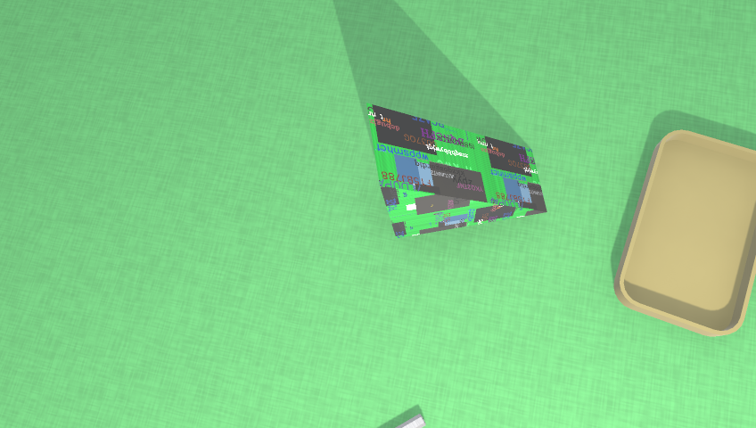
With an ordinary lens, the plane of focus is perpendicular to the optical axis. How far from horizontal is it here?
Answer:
Around 17 degrees.
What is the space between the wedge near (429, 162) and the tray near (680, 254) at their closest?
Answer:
Around 5.9 centimetres.
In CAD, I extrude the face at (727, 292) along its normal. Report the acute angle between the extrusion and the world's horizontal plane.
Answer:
Around 90 degrees.
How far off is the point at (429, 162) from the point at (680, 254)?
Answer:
Around 20.3 centimetres.
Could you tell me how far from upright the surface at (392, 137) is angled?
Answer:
Around 42 degrees.
